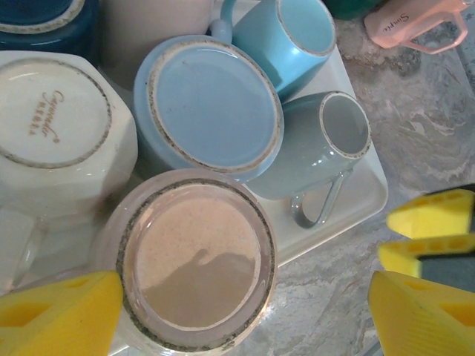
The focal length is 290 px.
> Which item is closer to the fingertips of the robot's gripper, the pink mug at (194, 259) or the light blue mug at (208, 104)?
the pink mug
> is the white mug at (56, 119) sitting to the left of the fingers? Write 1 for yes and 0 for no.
1
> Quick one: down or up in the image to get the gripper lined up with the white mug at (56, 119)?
up
